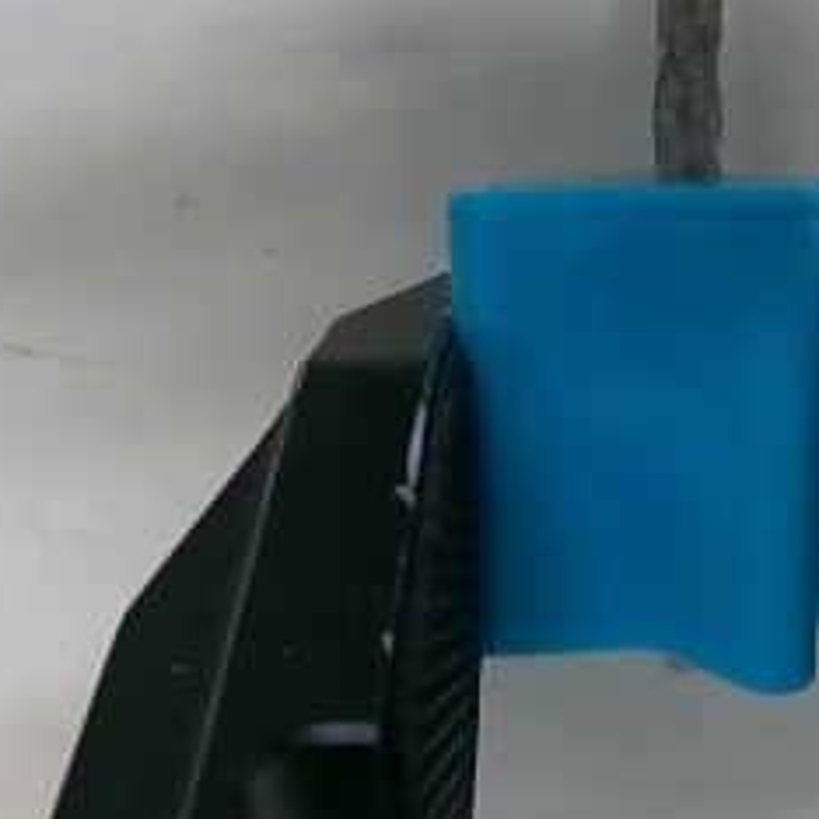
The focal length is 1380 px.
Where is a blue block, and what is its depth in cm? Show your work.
Pixel: (698, 358)
Edges: (700, 187), (700, 663)
Size in the image = 663 - 187 = 476 px
Physical size ≈ 2.8 cm
Distance from the camera = focal length · physical size / size in the image = 1380 · 2.8 / 476 = 8.1 cm
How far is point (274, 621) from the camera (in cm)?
6.3
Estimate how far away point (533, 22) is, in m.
0.105
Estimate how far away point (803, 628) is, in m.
0.080
